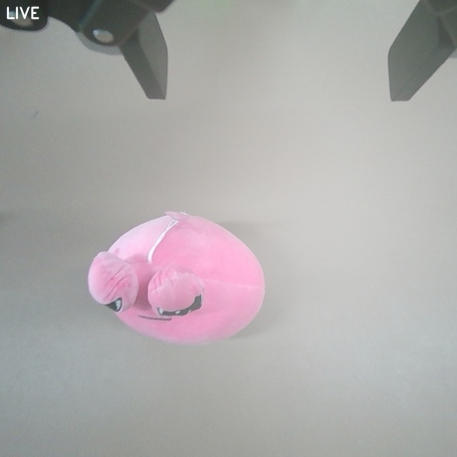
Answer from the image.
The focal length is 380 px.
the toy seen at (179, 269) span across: 17.0 centimetres.
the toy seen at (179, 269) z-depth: 33.8 centimetres.
